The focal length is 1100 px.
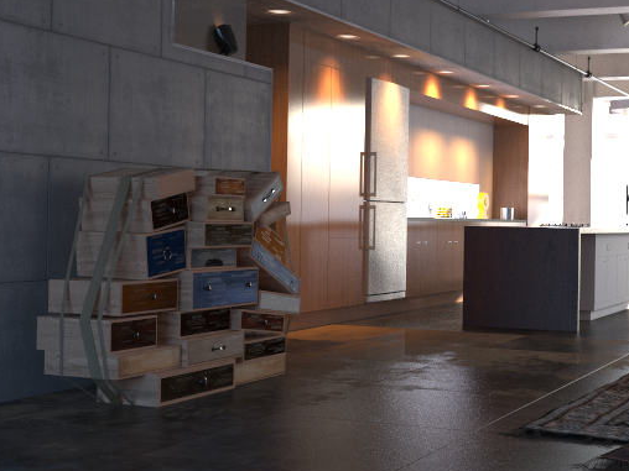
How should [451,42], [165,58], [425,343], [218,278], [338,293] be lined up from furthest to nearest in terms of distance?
1. [451,42]
2. [338,293]
3. [425,343]
4. [165,58]
5. [218,278]

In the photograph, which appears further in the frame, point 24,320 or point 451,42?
point 451,42

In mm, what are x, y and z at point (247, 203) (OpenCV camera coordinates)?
(-401, -195, 6727)

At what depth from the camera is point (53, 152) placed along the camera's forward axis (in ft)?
21.0

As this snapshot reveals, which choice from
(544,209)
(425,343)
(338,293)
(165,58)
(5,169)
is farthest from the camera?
(544,209)

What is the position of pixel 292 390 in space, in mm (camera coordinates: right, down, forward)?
(-120, 903, 6491)

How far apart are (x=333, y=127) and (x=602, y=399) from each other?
5073 millimetres

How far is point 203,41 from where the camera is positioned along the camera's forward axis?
7829 millimetres

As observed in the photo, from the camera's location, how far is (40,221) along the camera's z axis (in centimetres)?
631

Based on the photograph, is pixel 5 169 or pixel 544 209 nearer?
pixel 5 169

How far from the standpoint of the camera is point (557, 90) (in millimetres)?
15392

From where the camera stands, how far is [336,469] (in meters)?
4.43

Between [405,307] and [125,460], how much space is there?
25.3ft

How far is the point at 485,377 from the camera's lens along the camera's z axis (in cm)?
698

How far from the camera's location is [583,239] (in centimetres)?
1103

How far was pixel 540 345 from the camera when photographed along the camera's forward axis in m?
8.80

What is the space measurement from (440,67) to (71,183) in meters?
6.39

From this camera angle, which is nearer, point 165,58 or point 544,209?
point 165,58

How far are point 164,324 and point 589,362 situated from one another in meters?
3.16

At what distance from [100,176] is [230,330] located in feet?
4.03

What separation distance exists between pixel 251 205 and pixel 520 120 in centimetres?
947

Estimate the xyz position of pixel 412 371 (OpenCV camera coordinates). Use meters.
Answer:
(0.65, 0.90, 7.27)

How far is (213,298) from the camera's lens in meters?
6.48
